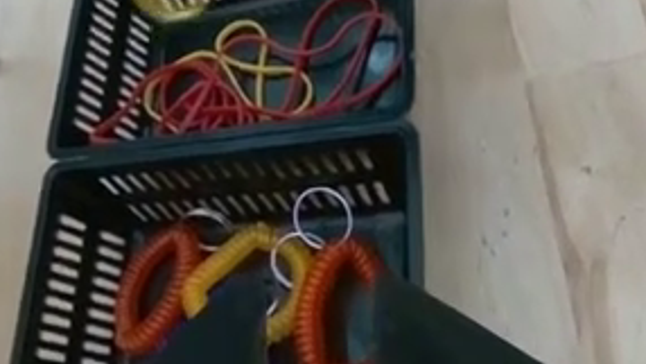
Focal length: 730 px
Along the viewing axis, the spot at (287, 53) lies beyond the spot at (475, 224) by 5.0 cm.
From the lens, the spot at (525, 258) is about 27.7 cm away.
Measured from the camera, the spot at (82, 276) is 30.0 cm away.
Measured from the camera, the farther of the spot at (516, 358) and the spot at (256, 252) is the spot at (256, 252).
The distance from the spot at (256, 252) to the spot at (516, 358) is 22.9 cm.
